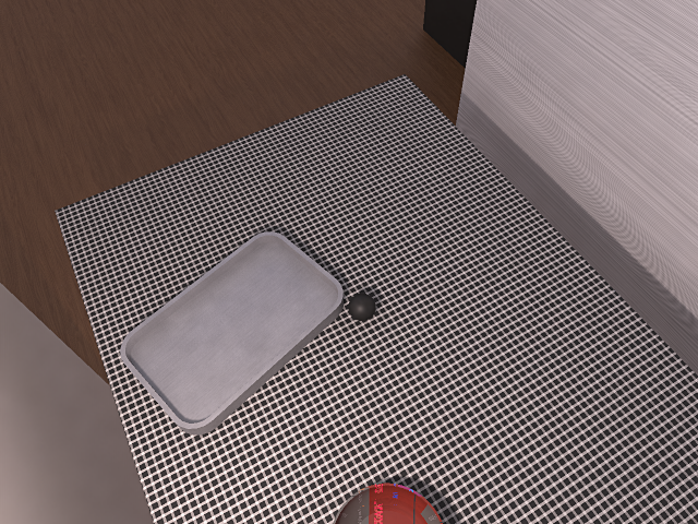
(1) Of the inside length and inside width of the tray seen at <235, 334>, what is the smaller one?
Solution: 17.1 cm
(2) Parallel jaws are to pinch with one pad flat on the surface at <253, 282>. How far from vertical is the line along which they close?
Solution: 0 degrees
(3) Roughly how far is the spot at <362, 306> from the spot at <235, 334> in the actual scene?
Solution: 18.7 cm
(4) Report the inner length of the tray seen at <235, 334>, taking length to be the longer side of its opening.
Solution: 27.8 cm
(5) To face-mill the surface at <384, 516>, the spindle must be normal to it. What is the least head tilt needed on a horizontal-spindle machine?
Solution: 89 degrees
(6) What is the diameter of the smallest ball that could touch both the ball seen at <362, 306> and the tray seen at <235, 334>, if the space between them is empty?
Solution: 1.0 cm
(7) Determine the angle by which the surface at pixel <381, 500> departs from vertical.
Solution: 41 degrees
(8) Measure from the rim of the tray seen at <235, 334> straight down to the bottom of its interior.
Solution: 2.0 cm
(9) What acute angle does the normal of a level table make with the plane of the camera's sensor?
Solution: 56 degrees
